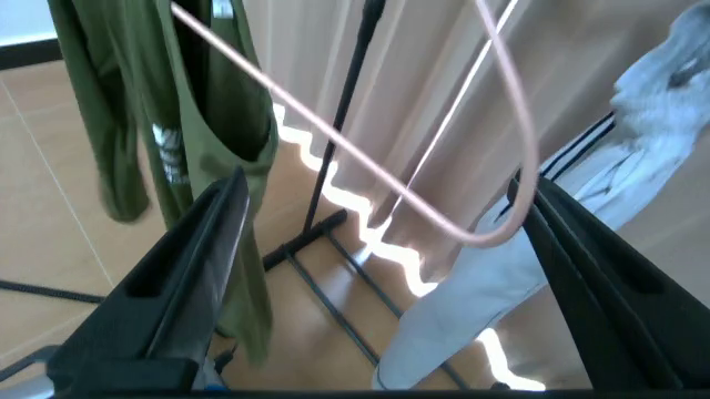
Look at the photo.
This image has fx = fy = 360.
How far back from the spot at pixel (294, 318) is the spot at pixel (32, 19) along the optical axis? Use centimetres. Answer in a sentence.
The gap is 35.7 cm.
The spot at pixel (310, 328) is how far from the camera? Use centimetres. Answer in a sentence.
It's about 103.7 cm away.
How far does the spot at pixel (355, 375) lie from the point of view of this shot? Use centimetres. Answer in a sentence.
It's 99.5 cm away.
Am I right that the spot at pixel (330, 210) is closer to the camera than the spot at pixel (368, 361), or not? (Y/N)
N
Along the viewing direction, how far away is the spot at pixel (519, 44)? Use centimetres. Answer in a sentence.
I'd estimate 65.5 cm.
